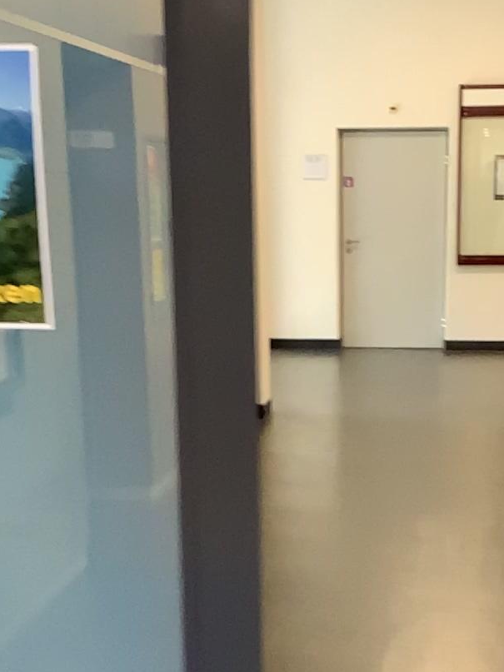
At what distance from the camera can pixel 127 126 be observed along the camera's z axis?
1.44 metres

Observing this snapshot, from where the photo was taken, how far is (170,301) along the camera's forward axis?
1.40 metres

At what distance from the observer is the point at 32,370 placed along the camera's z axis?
59.2 inches

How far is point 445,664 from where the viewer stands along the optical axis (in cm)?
422

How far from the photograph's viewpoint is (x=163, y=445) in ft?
4.72

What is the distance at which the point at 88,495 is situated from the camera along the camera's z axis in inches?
59.6

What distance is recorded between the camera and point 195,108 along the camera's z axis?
4.55 ft

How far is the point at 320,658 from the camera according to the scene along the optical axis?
4.28 m

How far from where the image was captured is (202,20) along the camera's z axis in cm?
139
